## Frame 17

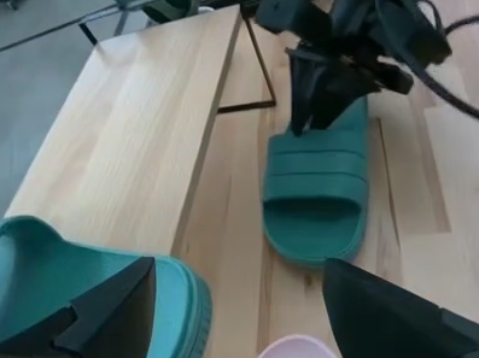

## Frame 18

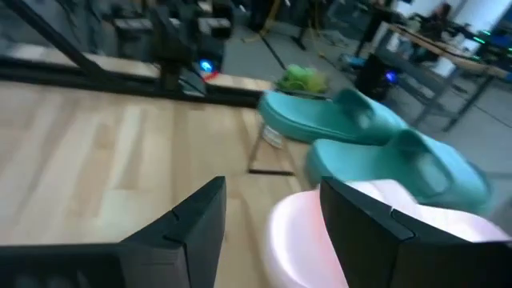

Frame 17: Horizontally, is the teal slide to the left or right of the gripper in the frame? Right
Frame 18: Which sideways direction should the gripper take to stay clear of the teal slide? Left
